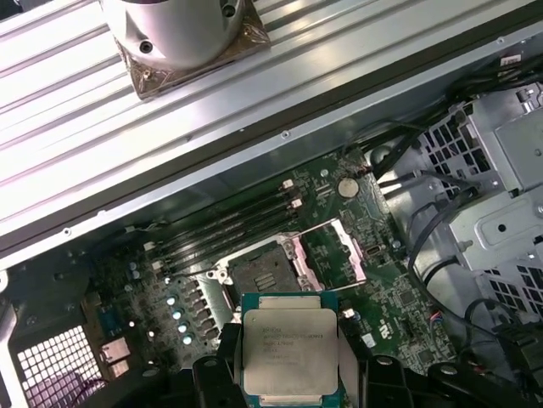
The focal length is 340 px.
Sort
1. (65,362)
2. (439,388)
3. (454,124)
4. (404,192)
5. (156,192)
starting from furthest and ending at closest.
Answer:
(404,192) > (454,124) > (65,362) > (156,192) > (439,388)

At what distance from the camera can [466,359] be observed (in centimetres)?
32.3

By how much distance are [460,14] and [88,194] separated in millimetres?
456

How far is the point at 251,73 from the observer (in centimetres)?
37.7

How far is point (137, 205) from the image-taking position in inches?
7.59

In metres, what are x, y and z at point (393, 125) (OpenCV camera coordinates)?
(0.129, -0.086, 0.350)

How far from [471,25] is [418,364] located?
36.2cm

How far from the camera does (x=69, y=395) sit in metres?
0.25

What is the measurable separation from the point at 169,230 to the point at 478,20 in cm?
40.3

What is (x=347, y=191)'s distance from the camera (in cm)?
33.4

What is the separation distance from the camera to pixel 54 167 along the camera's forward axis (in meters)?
0.37

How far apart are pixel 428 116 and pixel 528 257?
0.16m

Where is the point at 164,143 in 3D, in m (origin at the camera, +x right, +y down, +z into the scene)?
(-0.117, -0.072, 0.374)

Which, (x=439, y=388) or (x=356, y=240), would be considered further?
(x=356, y=240)

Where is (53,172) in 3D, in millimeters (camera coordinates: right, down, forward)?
(-241, -40, 373)

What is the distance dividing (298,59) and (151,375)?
0.35m

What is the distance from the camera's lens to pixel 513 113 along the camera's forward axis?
25.9cm

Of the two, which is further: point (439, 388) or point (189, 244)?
point (189, 244)

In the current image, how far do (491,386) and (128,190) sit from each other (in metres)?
0.18

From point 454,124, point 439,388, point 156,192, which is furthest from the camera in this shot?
point 454,124

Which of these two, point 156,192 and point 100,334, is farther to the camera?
point 100,334

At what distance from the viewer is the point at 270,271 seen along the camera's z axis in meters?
0.33

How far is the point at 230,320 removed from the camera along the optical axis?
332 mm
